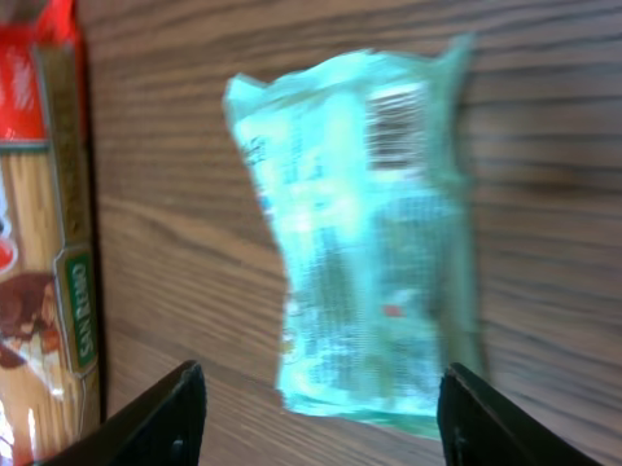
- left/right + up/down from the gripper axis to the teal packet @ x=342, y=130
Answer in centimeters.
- It's 0.7 cm right and 4.6 cm up.
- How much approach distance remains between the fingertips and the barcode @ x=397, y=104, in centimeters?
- About 5.5 cm.
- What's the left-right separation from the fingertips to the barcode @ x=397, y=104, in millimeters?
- Close to 22 mm right.
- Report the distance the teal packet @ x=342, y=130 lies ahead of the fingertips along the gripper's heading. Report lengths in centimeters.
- About 5.7 cm along the axis.
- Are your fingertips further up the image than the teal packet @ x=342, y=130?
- No.
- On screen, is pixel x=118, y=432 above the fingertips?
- No.
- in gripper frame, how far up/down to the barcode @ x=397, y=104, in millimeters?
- Move the gripper 54 mm up.
